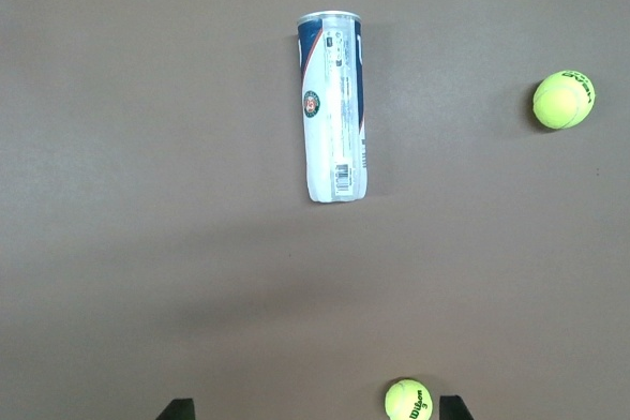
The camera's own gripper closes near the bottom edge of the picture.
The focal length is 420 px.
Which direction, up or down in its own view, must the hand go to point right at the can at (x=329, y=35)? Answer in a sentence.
To be aimed dead at the can, I should move in my camera view up.
